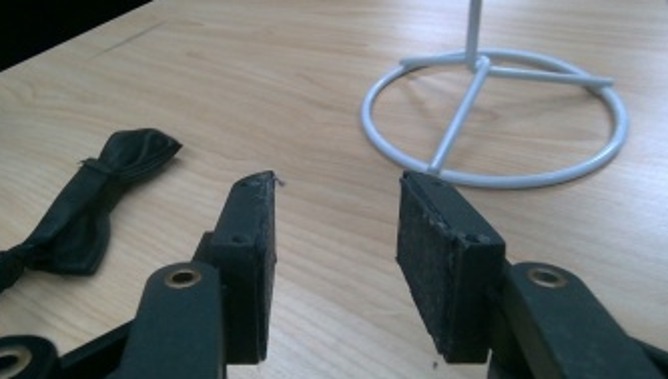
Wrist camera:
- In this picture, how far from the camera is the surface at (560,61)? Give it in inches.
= 10.8
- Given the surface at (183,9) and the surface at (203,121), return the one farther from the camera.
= surface at (183,9)
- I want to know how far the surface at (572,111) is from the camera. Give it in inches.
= 9.6
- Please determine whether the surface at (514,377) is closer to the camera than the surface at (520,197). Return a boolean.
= true
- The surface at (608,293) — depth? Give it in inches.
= 6.3
